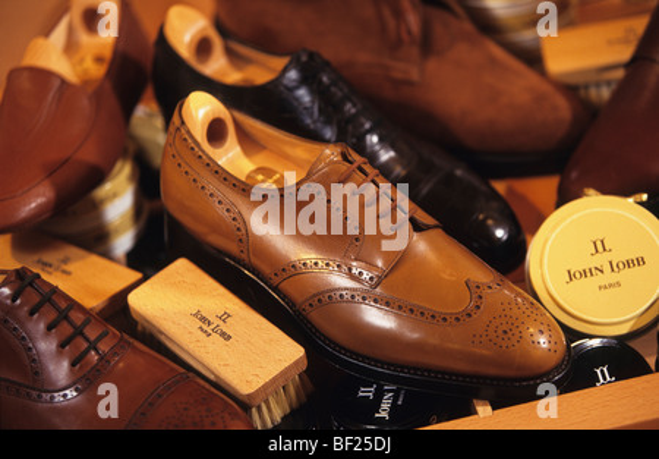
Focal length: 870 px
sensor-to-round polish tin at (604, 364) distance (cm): 52
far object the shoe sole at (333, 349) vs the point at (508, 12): point at (508, 12)
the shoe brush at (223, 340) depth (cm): 51
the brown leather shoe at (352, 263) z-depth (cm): 50
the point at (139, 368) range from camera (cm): 49
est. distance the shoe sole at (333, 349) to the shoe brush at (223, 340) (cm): 6
